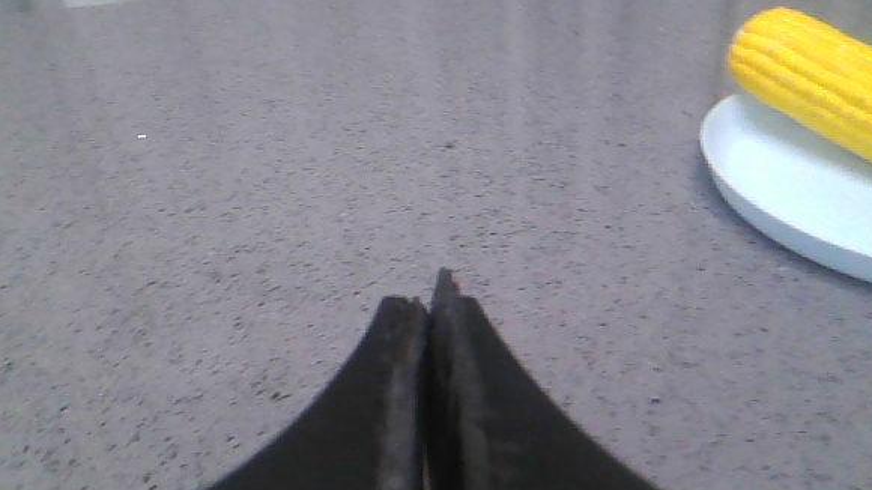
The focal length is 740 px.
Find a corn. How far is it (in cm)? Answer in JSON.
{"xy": [833, 83], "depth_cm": 36.2}
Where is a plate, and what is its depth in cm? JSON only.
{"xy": [803, 191], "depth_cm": 36.3}
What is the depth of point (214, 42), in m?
0.592
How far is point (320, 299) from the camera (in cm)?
31.5
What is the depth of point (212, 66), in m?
0.549
